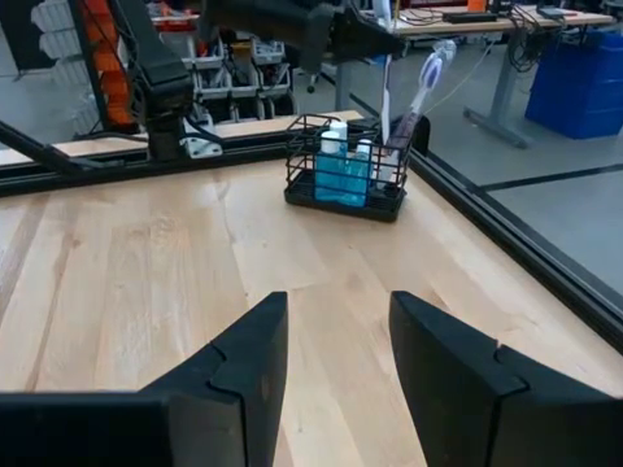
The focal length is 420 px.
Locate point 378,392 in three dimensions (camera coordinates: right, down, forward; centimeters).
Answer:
(5.4, 12.9, 33.8)

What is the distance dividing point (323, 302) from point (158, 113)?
382 mm

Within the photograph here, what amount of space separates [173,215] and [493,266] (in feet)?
1.31

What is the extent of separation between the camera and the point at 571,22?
245.0cm

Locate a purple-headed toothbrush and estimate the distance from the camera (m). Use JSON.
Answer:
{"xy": [431, 71], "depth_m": 0.456}

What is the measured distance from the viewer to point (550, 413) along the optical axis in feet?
0.16

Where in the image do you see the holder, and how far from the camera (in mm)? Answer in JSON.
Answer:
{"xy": [345, 175], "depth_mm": 526}

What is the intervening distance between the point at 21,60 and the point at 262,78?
2669mm

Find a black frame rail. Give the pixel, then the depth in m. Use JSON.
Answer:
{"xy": [531, 260], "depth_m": 0.456}

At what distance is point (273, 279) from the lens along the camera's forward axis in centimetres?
44.9

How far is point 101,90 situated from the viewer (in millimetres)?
2453

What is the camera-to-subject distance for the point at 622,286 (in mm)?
1723

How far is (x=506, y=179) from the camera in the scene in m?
2.48

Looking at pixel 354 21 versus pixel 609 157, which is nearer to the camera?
pixel 354 21

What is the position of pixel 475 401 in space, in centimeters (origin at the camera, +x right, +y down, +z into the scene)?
(2.5, 2.6, 6.5)

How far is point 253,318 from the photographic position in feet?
0.28

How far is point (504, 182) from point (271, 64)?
1.48 meters

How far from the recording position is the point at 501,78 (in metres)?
2.94

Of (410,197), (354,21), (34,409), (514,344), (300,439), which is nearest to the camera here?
(34,409)

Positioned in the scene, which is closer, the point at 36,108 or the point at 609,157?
the point at 609,157
